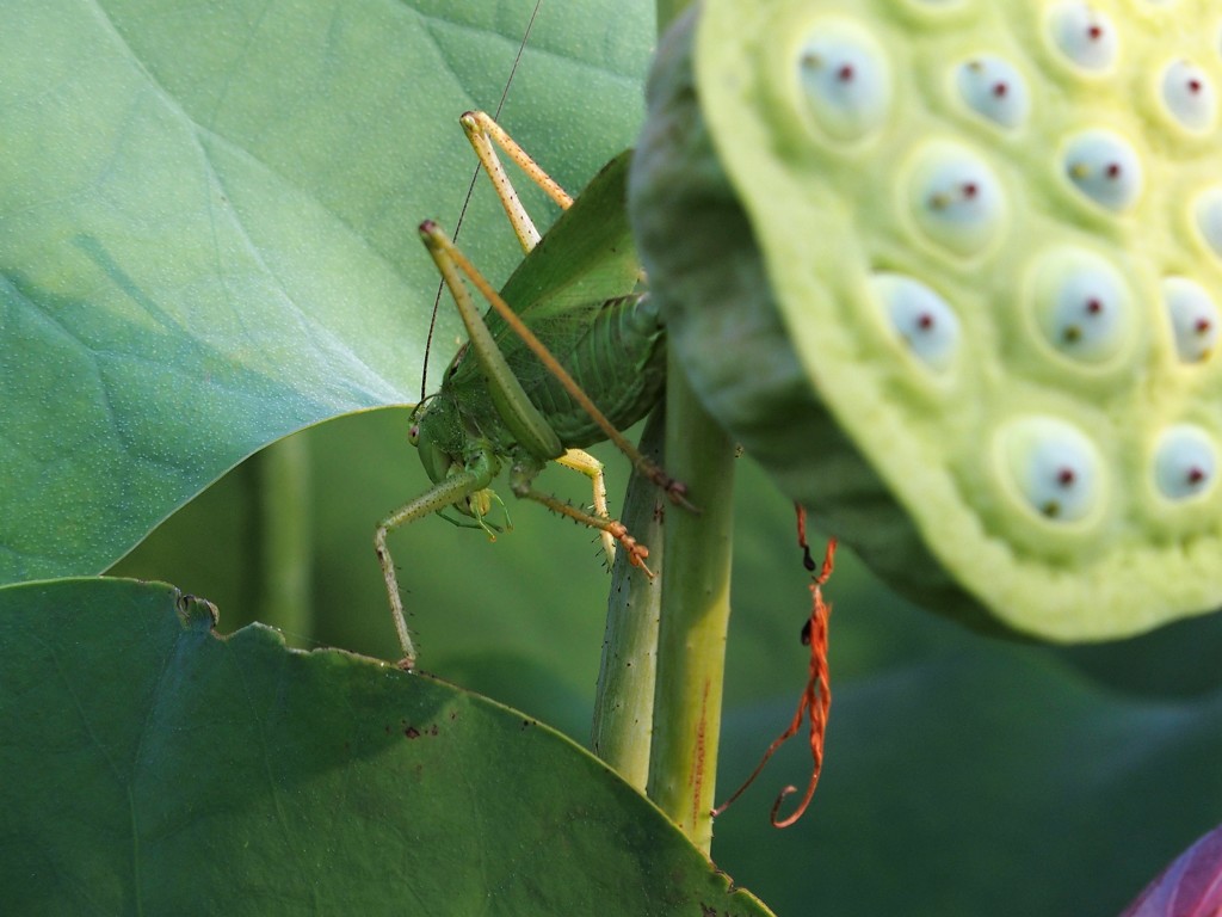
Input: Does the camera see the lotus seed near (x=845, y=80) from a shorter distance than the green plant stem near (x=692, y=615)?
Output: Yes
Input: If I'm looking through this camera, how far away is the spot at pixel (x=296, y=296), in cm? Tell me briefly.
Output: The z-distance from the camera to the spot at pixel (x=296, y=296) is 23.6 cm.
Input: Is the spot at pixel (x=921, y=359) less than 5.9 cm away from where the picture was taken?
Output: No
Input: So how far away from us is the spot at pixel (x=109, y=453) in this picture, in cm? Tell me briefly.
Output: The distance between the lens and the spot at pixel (x=109, y=453) is 21.8 cm.
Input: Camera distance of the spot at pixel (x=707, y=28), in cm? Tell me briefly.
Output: Relative to the camera, the spot at pixel (x=707, y=28) sits at a depth of 14.2 cm.
